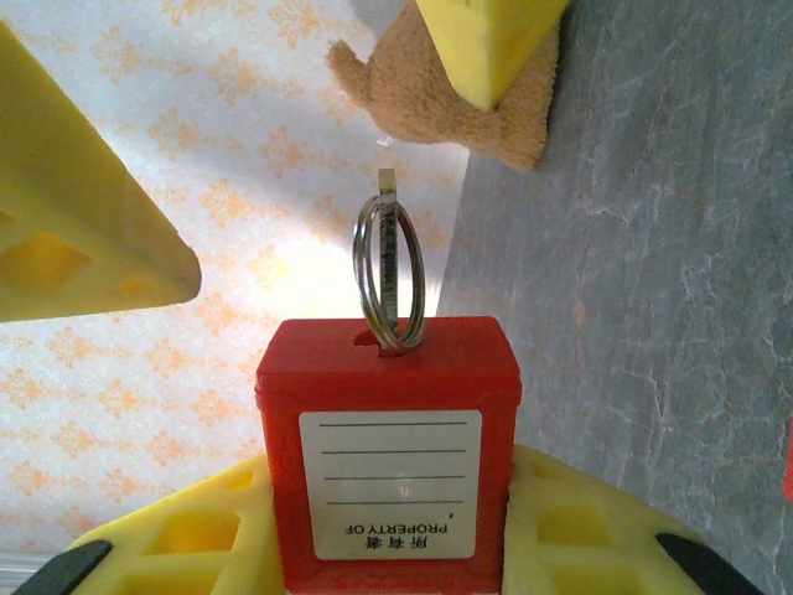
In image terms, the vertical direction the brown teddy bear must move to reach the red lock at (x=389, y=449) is down.
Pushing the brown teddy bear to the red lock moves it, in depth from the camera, closer
